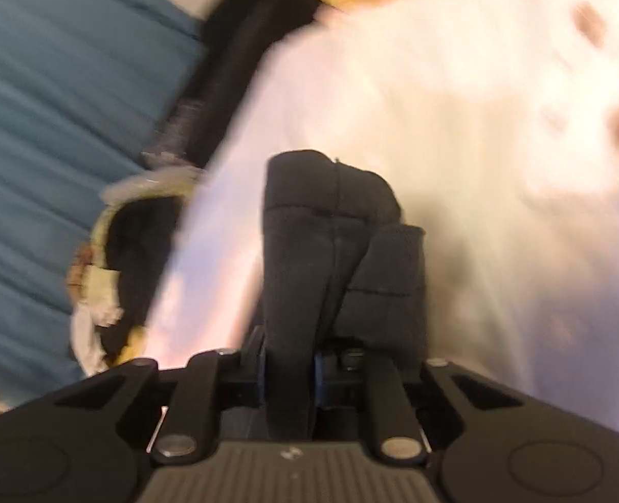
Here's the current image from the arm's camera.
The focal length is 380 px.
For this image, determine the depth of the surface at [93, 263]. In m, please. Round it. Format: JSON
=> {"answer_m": 1.05}
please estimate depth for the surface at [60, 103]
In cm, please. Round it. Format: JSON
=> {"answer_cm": 114}
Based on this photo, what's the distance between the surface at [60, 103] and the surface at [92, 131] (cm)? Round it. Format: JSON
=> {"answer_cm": 18}
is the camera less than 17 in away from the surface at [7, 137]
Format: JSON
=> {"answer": false}
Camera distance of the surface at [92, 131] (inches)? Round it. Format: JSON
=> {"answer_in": 49}
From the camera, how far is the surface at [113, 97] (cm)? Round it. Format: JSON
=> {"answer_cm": 127}
